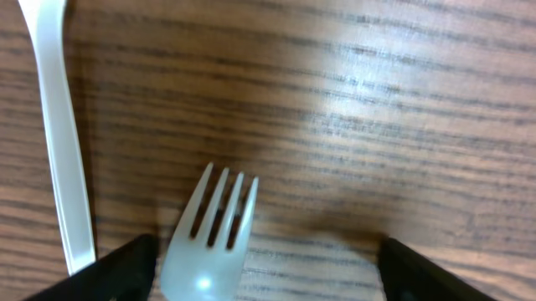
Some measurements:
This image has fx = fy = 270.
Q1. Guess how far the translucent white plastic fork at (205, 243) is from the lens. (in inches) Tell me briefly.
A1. About 3.7 inches from the camera.

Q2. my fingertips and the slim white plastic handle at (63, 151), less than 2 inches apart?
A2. No

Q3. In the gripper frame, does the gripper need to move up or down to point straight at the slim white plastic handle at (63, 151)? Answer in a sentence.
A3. In the tool frame, the vertical direction toward the slim white plastic handle at (63, 151) is up.

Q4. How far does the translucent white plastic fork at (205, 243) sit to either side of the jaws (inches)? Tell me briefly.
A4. For the translucent white plastic fork at (205, 243): 0.8 inches left.

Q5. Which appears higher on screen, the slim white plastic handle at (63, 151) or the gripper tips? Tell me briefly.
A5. The slim white plastic handle at (63, 151) is higher in the photo.

